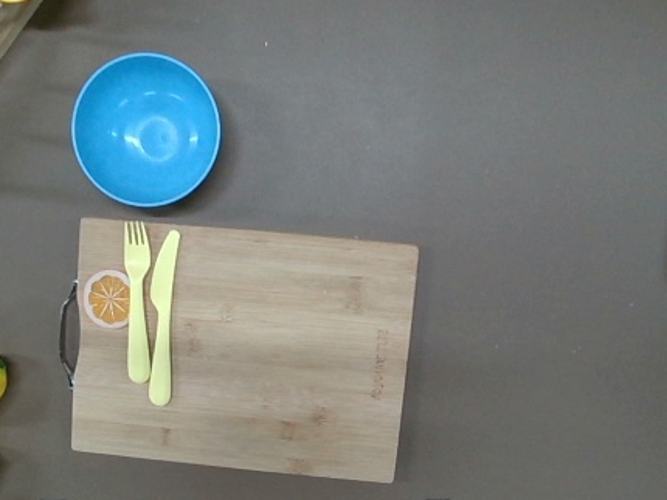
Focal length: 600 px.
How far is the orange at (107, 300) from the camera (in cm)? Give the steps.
Actual size ≈ 5.5 cm
Edge pixels: (107, 270), (107, 326)
Size in pixels = 326 - 270 = 56 px
Distance = focal length · actual size / size in pixels = 600 · 5.5 / 56 = 58.9 cm
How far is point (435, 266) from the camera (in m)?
0.585
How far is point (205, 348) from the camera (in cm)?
58.9
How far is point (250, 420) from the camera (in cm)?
59.4
